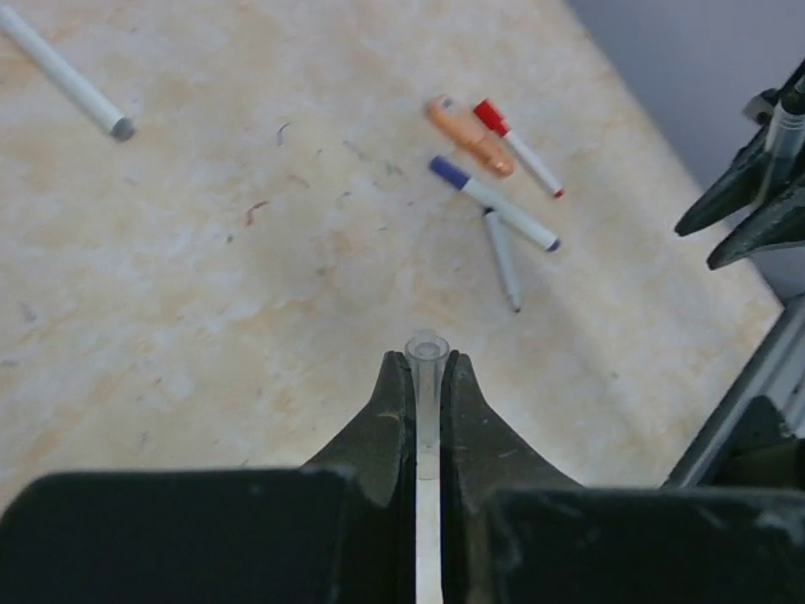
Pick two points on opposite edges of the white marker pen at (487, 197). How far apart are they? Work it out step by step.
Actual size ≈ 12.3 cm
Edge pixels: (432, 160), (558, 246)
Apparent size = √((558 - 432)² + (246 - 160)²) = 153 px
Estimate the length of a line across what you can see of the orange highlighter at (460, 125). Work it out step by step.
Actual size ≈ 8.8 cm
Edge pixels: (431, 100), (514, 171)
Apparent size = √((514 - 431)² + (171 - 100)²) = 109 px
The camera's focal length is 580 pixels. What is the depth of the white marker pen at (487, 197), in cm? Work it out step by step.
Distance = focal length × actual size / apparent size = 580 × 12.3 / 153 = 46.6 cm
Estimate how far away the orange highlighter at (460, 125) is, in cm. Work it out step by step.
Distance = focal length × actual size / apparent size = 580 × 8.8 / 109 = 46.8 cm
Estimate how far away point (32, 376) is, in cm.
26.6
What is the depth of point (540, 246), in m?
0.468
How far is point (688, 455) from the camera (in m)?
0.464
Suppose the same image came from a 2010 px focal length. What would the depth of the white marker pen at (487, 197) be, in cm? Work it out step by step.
Distance = focal length × actual size / apparent size = 2010 × 12.3 / 153 = 161.6 cm
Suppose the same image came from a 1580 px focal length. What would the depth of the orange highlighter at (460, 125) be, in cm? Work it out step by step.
Distance = focal length × actual size / apparent size = 1580 × 8.8 / 109 = 127.6 cm
